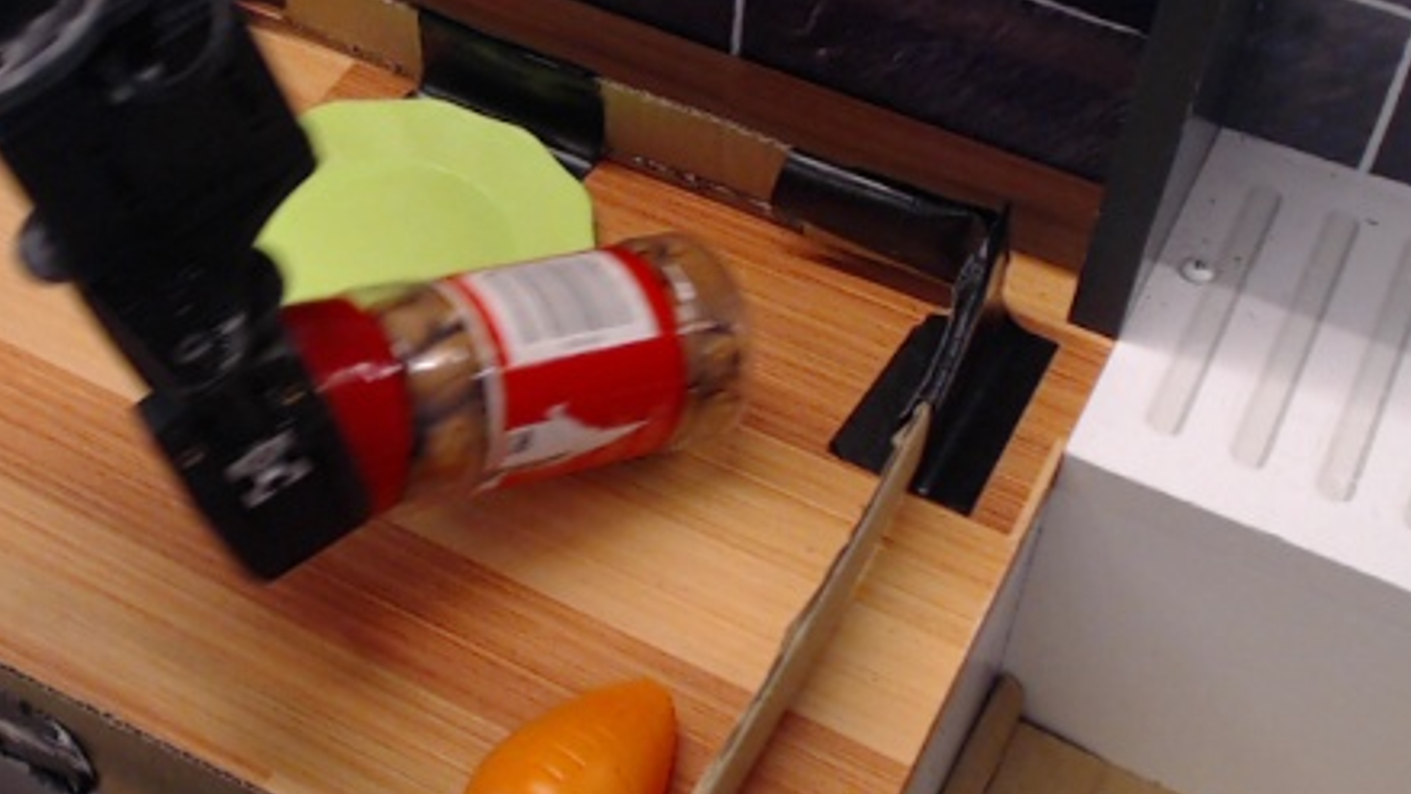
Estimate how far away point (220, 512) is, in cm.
33.0
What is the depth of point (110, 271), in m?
0.326
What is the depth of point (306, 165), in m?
0.333
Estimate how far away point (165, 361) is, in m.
0.305
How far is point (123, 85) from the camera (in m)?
0.311
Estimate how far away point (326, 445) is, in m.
0.343
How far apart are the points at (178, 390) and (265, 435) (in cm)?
1.9
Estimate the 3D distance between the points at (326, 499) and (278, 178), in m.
0.060
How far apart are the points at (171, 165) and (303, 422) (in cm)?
4.8
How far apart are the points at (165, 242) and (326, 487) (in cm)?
5.4
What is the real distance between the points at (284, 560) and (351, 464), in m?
0.024
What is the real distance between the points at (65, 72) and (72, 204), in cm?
2.3
